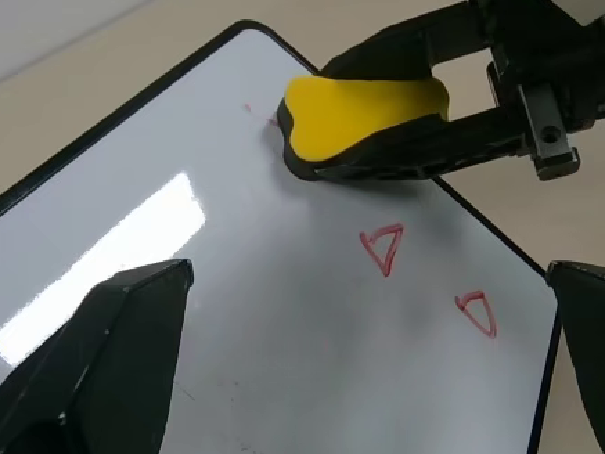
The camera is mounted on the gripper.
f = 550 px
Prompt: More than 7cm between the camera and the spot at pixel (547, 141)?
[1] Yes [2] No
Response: [1]

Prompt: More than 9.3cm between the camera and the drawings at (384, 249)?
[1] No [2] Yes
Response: [2]

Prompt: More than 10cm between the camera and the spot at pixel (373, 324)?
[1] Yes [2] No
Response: [1]

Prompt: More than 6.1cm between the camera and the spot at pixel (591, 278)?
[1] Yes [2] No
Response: [1]

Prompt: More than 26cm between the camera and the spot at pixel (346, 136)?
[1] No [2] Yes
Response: [1]

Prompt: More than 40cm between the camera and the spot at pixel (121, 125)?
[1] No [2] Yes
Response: [1]

